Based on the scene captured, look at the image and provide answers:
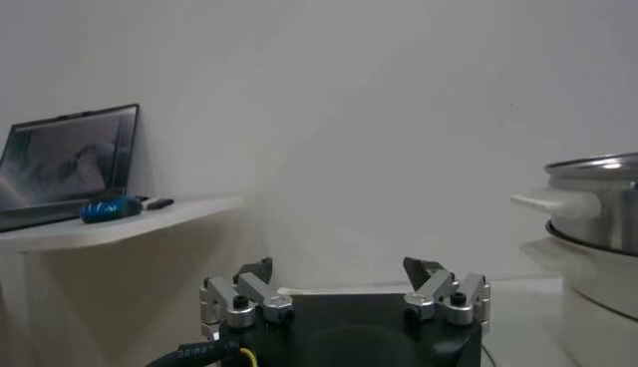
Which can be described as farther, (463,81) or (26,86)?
(26,86)

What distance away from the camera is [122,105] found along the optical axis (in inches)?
28.67

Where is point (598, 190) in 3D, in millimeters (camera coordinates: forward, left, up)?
(280, -240, -2)

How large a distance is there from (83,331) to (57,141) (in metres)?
0.453

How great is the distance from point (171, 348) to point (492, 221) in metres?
0.742

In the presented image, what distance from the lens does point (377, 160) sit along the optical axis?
64.2 centimetres

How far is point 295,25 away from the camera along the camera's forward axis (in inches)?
25.65

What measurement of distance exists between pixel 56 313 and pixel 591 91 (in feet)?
4.053

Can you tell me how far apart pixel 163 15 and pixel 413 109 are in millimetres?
561

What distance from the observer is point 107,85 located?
0.732 meters

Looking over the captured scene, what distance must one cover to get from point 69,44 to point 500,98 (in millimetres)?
928

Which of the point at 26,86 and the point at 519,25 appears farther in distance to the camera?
the point at 26,86

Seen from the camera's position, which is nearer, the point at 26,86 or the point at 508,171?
the point at 508,171

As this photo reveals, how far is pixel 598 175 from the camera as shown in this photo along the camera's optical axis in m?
0.279

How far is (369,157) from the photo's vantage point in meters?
0.644

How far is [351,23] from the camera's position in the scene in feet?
2.076

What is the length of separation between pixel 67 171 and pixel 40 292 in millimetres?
342

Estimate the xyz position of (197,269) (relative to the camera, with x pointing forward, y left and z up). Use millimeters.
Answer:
(723, 267, -178)

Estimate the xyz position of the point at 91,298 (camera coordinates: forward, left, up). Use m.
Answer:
(0.774, 0.541, -0.260)

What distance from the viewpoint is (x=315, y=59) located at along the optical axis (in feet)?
2.130

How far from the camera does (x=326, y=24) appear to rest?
2.104 feet
